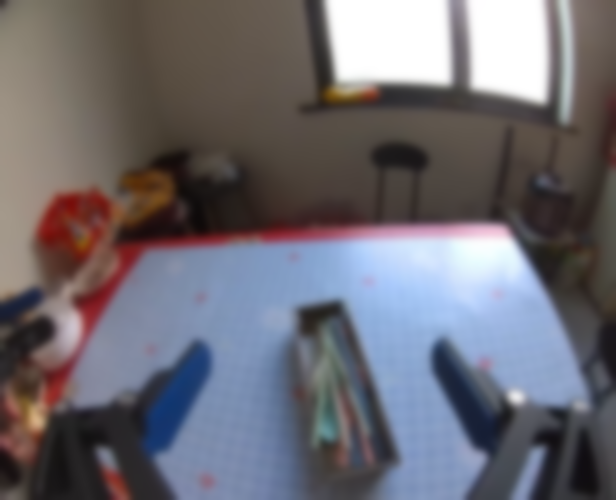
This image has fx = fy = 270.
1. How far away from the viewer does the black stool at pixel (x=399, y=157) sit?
41.3 inches
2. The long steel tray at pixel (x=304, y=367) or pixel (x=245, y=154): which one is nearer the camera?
The long steel tray at pixel (x=304, y=367)
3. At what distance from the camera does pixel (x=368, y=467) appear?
9.8 inches
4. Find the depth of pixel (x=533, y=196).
36.5 inches
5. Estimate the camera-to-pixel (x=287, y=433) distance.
12.5 inches
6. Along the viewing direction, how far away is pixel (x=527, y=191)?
38.0 inches
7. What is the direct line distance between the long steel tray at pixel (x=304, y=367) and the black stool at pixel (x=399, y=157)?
38.1 inches
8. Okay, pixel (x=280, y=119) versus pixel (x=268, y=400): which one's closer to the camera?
Pixel (x=268, y=400)
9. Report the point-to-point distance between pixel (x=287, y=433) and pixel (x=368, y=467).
4.9 inches
